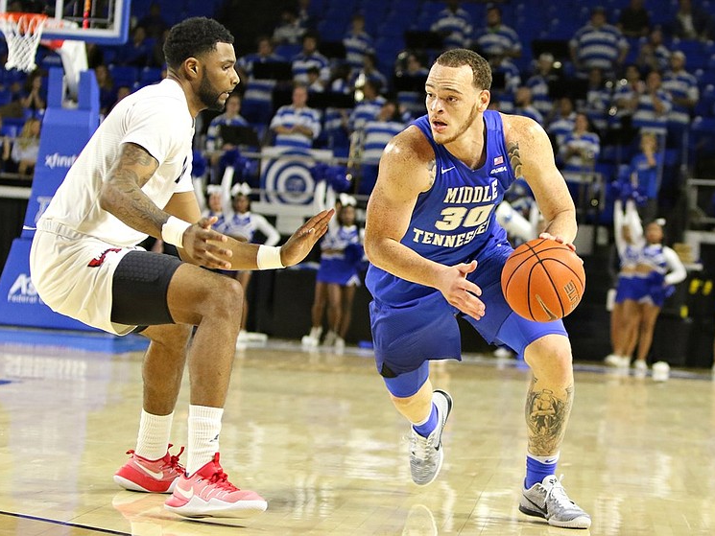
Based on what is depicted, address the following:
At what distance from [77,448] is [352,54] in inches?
499

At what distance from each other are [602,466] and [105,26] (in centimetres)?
700

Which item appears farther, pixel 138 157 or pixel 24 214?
pixel 24 214

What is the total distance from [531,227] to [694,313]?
8.69 feet

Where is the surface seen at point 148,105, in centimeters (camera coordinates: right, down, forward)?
(-75, -58, 374)

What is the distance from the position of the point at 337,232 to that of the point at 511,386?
448 cm

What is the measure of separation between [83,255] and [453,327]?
157cm

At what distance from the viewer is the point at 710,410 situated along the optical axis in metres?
8.29

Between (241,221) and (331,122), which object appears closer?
(241,221)

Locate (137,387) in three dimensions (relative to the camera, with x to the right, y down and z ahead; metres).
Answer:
(-1.54, 0.84, 7.28)

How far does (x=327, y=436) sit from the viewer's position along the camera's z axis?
5767 mm

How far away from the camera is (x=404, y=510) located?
159 inches

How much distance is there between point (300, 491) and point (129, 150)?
1584 millimetres

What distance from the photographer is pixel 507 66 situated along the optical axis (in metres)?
15.8

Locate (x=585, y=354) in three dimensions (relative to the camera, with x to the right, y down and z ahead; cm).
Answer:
(292, 110, 1325)

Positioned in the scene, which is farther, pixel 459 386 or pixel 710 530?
pixel 459 386

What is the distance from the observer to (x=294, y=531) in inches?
141

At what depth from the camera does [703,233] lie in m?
13.7

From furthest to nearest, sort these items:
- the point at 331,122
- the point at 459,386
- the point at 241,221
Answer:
1. the point at 331,122
2. the point at 241,221
3. the point at 459,386

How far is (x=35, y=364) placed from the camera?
827 cm

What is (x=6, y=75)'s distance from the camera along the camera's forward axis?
16.9 meters

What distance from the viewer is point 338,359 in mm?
11049

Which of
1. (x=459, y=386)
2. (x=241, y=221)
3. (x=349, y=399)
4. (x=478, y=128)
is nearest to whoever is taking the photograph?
(x=478, y=128)
